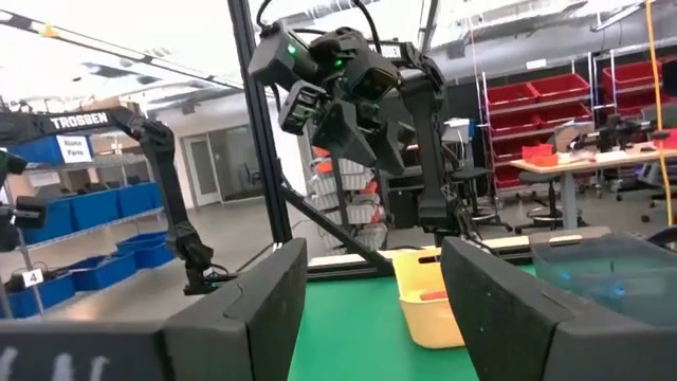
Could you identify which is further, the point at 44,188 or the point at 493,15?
the point at 493,15

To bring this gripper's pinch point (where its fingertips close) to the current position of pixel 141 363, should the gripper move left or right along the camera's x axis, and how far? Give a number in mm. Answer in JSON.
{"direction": "left", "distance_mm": 31}

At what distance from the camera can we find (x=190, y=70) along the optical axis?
13.132 ft

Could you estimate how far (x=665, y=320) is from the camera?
0.423m

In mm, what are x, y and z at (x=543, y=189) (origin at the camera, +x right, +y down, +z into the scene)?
(2018, -16, 3340)

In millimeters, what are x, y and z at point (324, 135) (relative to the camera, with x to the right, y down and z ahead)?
(-16, -60, 369)

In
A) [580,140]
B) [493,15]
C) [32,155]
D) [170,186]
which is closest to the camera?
[170,186]

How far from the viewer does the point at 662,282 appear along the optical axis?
41.2 cm

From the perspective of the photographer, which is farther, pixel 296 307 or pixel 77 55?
pixel 77 55

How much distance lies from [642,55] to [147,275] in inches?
205.31

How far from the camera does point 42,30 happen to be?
2747mm

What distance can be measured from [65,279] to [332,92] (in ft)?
10.223

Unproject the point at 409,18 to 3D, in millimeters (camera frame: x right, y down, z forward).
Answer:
(697, -1701, 3326)

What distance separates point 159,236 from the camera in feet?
10.810

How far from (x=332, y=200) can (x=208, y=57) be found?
273.2 centimetres

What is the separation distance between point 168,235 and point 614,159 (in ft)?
7.202

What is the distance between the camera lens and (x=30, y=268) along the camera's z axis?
2392mm

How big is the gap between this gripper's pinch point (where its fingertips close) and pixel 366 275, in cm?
61.8

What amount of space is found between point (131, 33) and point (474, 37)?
349.0 centimetres

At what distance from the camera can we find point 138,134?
71.6 centimetres

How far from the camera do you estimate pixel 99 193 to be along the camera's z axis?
269.9 centimetres

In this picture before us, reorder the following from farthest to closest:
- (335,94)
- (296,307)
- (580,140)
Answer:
(580,140)
(335,94)
(296,307)

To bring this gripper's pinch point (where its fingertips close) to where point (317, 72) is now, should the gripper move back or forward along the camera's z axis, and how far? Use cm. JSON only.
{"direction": "forward", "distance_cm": 33.0}

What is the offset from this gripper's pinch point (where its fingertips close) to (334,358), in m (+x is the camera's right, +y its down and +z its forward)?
(-0.016, 0.214, 0.364)

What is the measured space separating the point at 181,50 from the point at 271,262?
4368 millimetres

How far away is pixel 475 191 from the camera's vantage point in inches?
133.26

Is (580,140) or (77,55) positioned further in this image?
(77,55)
